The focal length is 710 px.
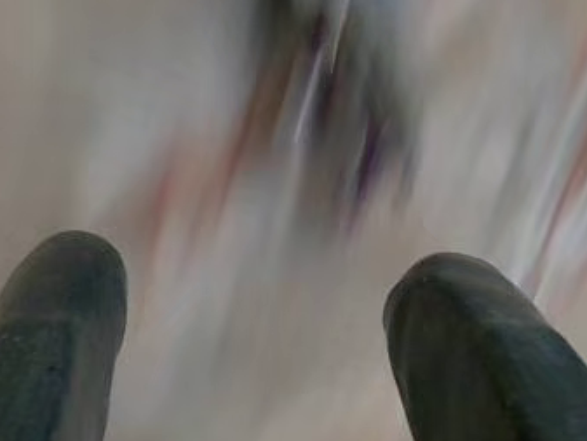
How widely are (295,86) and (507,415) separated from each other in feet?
0.35

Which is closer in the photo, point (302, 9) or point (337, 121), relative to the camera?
point (302, 9)

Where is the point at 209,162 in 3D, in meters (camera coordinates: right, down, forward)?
(-0.018, -0.012, 0.149)

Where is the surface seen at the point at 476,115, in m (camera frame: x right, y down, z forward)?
(0.057, -0.032, 0.231)

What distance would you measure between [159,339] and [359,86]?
7.8 cm

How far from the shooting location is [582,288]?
16.02 inches

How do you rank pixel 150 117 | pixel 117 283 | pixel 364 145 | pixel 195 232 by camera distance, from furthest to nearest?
pixel 364 145 → pixel 195 232 → pixel 150 117 → pixel 117 283

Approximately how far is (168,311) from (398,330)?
6.7 cm

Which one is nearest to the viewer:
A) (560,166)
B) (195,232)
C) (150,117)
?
(150,117)

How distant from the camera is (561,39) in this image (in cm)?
25.9

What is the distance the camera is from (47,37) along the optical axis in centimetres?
11.1

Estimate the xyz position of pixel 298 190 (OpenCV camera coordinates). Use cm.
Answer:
(0.1, -0.7, 17.5)

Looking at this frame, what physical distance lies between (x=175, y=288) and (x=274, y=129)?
0.04 metres

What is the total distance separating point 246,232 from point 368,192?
0.04 metres

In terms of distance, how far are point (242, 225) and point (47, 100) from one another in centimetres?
6.2

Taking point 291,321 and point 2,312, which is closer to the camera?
point 2,312

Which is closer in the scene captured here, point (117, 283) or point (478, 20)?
point (117, 283)

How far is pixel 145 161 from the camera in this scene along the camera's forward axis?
0.14 m

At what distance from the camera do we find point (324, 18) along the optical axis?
6.20 inches

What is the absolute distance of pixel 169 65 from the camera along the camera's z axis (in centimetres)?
13.2

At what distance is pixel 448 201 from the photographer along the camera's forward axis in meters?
0.24

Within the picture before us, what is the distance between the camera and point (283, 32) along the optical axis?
0.493 ft

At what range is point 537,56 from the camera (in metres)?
0.25
